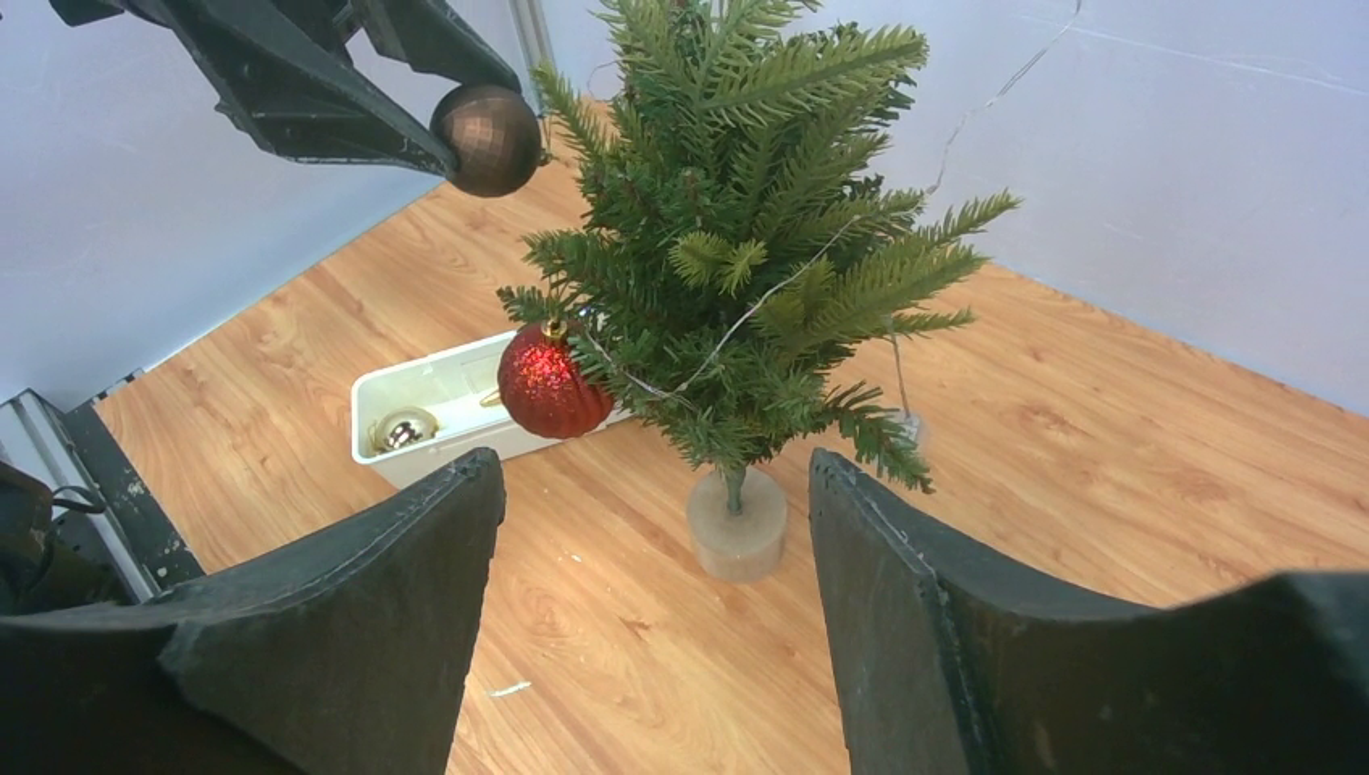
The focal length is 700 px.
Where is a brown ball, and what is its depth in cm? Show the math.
Location: (489, 139)
Endpoints: (453, 151), (537, 123)
Span in pixels = sqrt((537 - 453)^2 + (151 - 123)^2) = 89 px
Physical span: about 3.7 cm
Distance from the camera = focal length * physical span / span in pixels = 700 * 3.7 / 89 = 29.1 cm
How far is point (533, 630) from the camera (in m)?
0.52
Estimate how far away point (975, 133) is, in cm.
62.8
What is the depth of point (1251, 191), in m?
0.51
